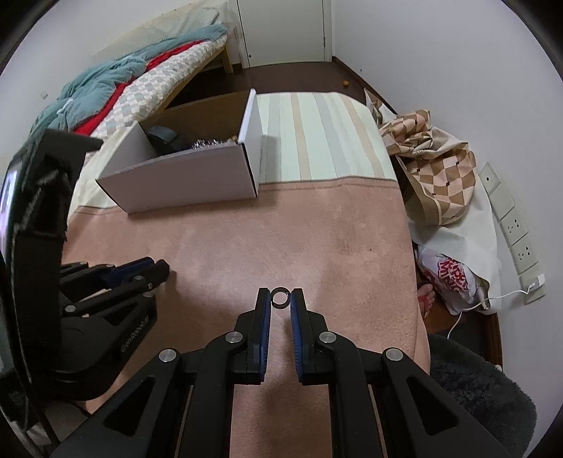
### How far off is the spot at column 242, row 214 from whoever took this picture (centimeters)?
20.7 centimeters

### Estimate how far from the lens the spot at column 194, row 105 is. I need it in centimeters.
22.1 centimeters

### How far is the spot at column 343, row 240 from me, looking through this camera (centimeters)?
18.4 centimeters

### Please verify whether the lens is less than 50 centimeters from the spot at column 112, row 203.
yes

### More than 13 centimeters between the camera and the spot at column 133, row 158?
yes

